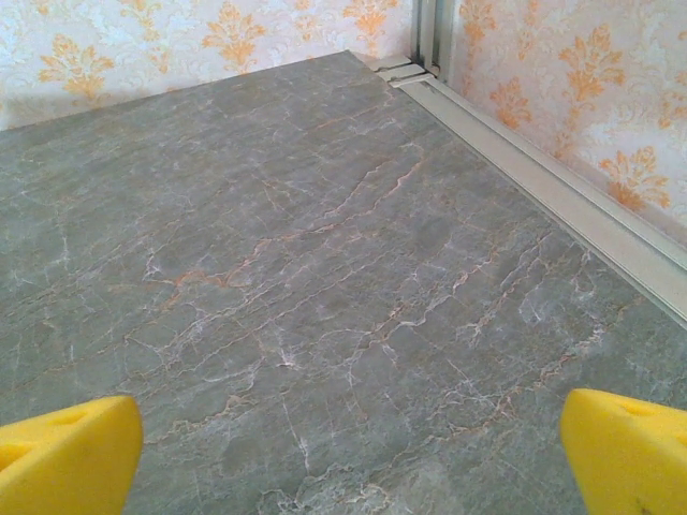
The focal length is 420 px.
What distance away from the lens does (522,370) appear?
0.179 meters

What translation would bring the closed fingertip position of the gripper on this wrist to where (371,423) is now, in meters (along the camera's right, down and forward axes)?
(0.009, 0.032, 0.074)

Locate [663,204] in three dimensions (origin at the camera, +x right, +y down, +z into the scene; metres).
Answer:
(0.225, -0.035, 0.296)

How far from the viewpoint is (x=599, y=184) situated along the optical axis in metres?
0.339

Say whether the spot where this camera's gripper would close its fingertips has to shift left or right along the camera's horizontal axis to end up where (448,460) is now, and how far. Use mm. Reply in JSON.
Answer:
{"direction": "right", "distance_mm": 37}

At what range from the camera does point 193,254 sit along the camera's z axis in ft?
0.795

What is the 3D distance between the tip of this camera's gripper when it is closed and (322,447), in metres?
0.079

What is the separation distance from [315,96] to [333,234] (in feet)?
0.621

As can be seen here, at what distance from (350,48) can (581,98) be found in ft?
0.798

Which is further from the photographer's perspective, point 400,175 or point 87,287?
point 400,175

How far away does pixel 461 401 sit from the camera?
17.1 cm

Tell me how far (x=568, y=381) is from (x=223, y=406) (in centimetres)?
14.5

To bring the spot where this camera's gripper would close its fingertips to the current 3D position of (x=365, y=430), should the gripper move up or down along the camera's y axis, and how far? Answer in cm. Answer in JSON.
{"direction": "down", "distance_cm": 3.5}

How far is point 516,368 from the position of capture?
0.180 metres

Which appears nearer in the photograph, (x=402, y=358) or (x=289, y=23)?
(x=402, y=358)

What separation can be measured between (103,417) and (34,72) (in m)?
0.401

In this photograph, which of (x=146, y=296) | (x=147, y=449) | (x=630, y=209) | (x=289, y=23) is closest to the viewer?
(x=147, y=449)

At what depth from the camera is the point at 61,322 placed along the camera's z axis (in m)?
0.213

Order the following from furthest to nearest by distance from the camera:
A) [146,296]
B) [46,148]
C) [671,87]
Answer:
[46,148] → [671,87] → [146,296]

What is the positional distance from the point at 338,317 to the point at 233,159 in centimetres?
16.8

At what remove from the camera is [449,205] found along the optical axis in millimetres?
260

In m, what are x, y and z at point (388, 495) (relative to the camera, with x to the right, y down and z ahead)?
(0.014, 0.086, 0.149)

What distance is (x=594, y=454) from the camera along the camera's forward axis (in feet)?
0.271

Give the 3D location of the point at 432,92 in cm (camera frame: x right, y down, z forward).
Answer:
(8.3, -15.9, 41.2)

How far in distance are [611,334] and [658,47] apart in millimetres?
197

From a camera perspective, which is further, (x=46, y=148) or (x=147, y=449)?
(x=46, y=148)

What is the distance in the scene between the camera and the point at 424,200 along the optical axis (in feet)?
0.871
